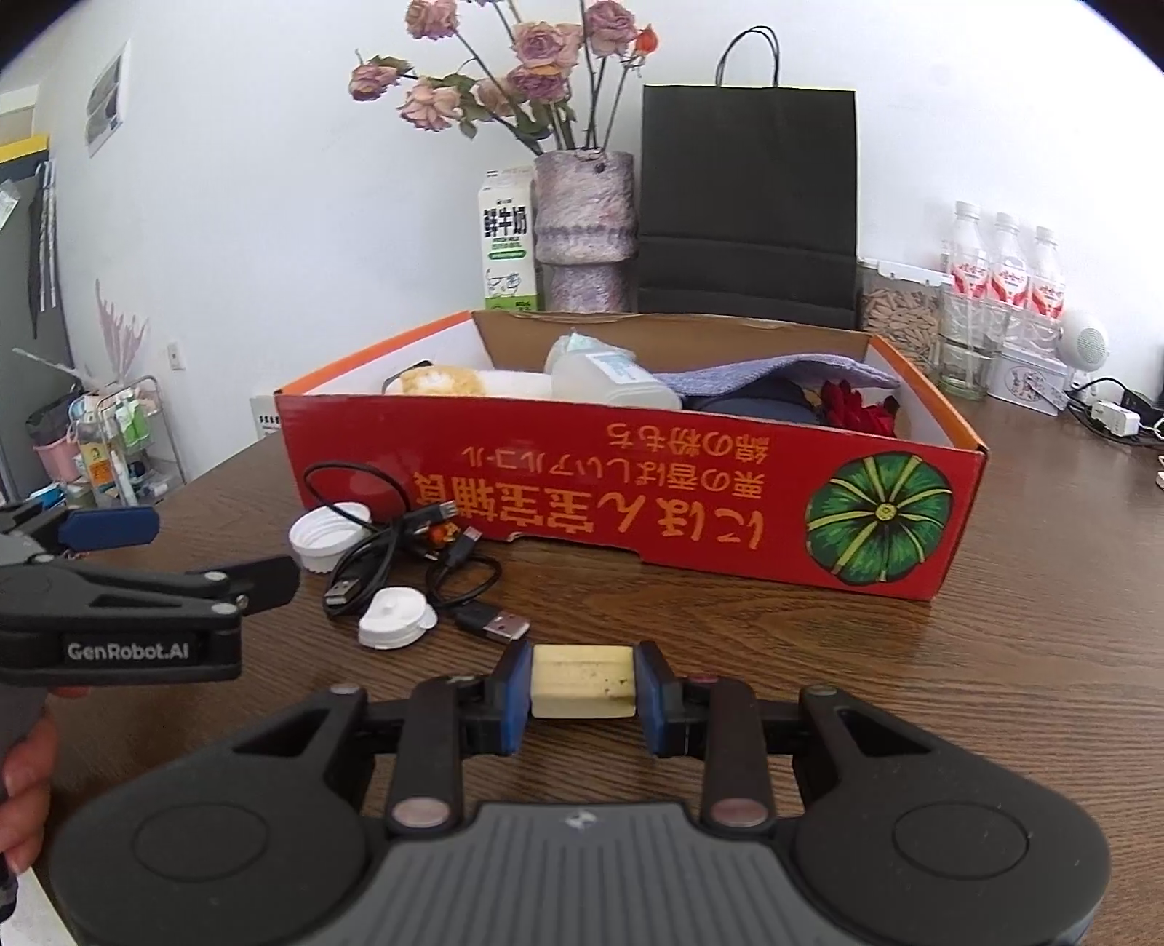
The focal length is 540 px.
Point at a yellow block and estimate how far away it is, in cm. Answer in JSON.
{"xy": [580, 681], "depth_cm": 13.0}
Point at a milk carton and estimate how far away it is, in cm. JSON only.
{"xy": [507, 192], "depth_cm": 62.5}
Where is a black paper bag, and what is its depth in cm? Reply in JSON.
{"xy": [749, 175], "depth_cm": 50.4}
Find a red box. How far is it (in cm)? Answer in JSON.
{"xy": [826, 507], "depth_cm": 19.3}
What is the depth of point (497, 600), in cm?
22.0
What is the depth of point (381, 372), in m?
0.33
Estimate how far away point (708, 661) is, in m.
0.18
